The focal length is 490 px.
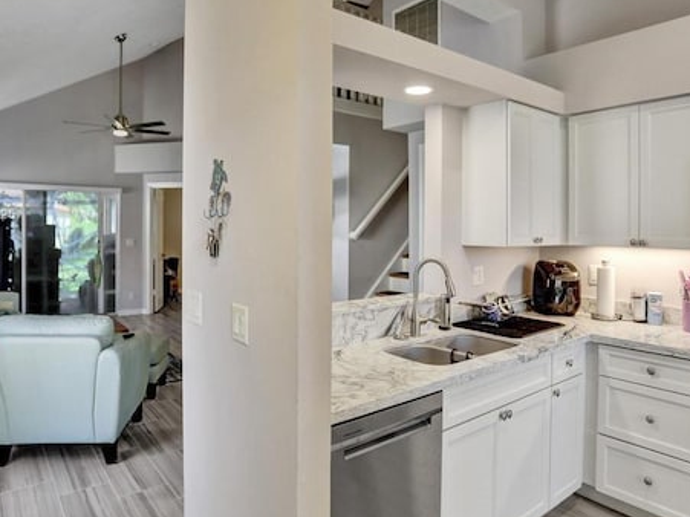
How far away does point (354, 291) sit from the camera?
18.6ft

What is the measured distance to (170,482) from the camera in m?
3.04

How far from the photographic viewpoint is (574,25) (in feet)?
11.4

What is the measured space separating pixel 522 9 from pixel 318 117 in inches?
106

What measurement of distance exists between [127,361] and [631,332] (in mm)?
3056

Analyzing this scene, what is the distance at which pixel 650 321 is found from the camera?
3.19m

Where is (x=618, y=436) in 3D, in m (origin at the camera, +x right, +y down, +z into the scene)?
(1.47, 0.95, 2.89)

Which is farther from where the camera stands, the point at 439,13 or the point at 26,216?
the point at 26,216

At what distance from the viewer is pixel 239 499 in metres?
1.73

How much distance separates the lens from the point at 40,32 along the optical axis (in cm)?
402

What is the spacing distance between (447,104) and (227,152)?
1765 mm

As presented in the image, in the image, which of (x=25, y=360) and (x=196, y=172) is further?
(x=25, y=360)

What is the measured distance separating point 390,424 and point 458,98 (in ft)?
6.26

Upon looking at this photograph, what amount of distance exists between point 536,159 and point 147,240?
688cm

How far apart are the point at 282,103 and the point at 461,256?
2.08 m

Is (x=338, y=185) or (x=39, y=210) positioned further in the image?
(x=39, y=210)

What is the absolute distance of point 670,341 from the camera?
9.06 ft

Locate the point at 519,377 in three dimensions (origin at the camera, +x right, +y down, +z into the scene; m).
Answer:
(0.82, 0.56, 2.48)

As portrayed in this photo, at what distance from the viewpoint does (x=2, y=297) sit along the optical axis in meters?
5.47

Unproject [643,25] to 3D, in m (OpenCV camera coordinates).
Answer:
(1.91, -1.51, 3.21)

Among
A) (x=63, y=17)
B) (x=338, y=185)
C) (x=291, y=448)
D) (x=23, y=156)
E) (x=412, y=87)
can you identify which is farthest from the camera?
(x=23, y=156)

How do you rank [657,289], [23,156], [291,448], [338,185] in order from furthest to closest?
1. [23,156]
2. [338,185]
3. [657,289]
4. [291,448]

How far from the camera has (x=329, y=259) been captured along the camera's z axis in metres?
1.46
